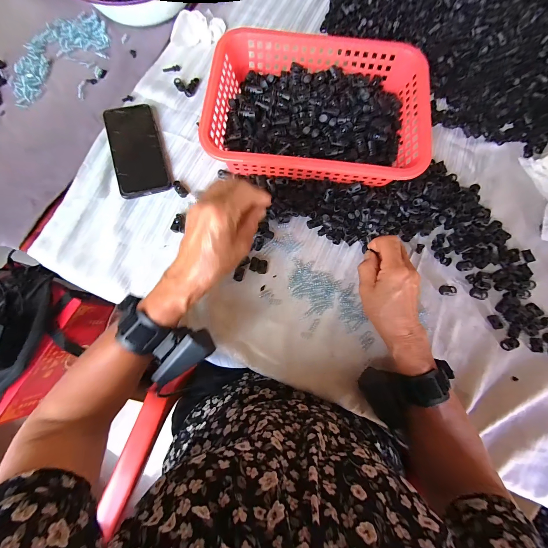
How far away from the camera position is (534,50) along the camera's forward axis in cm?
39.2

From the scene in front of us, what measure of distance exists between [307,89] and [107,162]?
0.320 meters

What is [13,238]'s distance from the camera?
37.6cm

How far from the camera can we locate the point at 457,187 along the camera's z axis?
38.9 cm

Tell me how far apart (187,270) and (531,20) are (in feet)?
2.040

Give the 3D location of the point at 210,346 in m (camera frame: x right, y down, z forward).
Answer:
(-0.068, 0.078, 0.275)

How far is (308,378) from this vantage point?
344 millimetres

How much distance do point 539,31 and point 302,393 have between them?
64.0 centimetres

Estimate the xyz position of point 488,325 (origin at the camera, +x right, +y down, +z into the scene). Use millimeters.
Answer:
(300, 72, 359)

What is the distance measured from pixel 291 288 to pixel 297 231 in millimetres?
88

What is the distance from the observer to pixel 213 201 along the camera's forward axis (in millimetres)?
227

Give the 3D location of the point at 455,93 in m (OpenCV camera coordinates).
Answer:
(0.300, -0.299, 0.425)

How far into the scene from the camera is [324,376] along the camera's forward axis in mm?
344

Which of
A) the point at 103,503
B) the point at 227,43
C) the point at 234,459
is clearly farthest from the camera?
the point at 227,43

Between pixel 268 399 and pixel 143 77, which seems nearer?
pixel 268 399

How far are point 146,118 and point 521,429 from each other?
2.302 ft

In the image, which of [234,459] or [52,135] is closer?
[234,459]

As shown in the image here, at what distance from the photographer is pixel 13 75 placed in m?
0.436

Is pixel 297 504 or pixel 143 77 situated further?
pixel 143 77

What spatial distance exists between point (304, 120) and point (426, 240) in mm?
250

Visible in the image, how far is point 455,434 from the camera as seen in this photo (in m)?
0.284

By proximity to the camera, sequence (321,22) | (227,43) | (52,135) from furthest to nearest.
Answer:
(321,22)
(52,135)
(227,43)

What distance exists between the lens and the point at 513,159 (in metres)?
0.407
